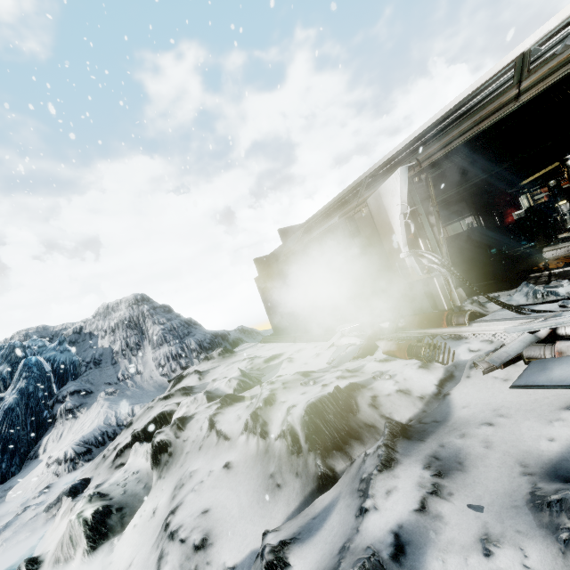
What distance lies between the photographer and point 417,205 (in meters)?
5.44

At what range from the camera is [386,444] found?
252 centimetres

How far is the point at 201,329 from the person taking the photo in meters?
16.0

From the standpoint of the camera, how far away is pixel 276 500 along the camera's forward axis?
3.02m

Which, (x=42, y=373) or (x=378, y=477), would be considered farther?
(x=42, y=373)

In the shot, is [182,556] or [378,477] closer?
[378,477]

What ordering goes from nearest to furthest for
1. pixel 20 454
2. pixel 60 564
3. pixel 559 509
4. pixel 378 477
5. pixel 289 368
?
pixel 559 509
pixel 378 477
pixel 60 564
pixel 289 368
pixel 20 454

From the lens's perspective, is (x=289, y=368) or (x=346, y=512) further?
(x=289, y=368)

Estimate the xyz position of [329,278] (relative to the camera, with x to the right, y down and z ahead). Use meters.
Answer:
(1.28, -0.19, 8.30)

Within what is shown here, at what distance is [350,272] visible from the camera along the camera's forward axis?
7.43 metres

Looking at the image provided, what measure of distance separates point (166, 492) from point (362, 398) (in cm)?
331

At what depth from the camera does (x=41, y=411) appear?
35.2 ft

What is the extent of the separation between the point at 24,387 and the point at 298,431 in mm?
13168

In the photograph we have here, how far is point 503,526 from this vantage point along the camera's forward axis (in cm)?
159

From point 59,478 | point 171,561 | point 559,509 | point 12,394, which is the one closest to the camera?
point 559,509

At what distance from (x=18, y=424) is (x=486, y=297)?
14.4 m

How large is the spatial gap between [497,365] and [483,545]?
6.85 ft

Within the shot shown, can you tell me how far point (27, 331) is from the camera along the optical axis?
55.5ft

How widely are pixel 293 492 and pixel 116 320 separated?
49.2ft

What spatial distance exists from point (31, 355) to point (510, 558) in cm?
1774

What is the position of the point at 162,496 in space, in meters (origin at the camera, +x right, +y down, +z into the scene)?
(-1.85, 3.19, 4.30)

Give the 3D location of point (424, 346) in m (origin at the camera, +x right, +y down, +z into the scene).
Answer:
(1.97, 0.86, 4.04)

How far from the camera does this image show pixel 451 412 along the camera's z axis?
10.1ft
